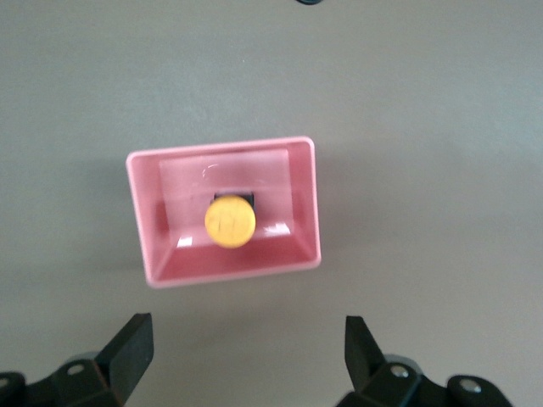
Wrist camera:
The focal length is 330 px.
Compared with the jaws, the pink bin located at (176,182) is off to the left.
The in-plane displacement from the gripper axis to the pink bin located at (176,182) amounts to 82 millimeters left and 63 millimeters up.
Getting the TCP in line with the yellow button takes 20 millimeters left and 38 millimeters up.
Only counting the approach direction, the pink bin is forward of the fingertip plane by 161 millimeters.
